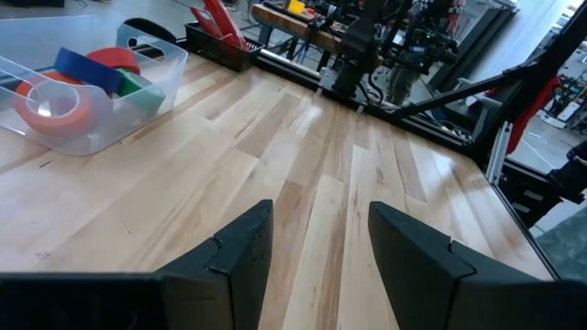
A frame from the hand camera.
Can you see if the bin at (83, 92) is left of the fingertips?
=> yes
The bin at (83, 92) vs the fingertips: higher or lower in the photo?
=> higher
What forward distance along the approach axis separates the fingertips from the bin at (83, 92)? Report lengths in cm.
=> 17.5 centimeters
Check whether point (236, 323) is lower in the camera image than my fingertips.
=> yes
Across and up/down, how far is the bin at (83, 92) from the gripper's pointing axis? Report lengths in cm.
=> left: 20.3 centimeters and up: 2.9 centimeters
